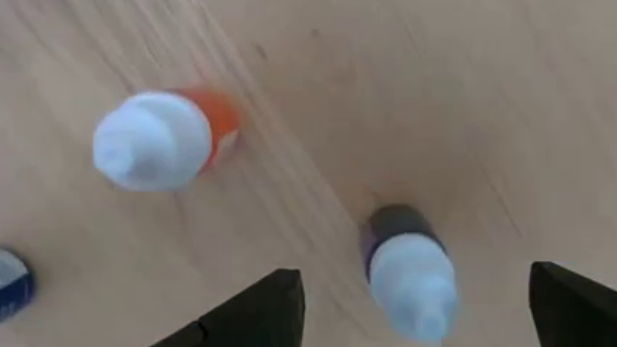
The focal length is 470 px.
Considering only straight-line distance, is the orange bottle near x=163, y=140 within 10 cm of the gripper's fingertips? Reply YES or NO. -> YES.
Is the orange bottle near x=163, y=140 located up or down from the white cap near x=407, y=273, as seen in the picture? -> Up.
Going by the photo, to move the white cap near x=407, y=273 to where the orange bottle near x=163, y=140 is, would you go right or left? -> Left.
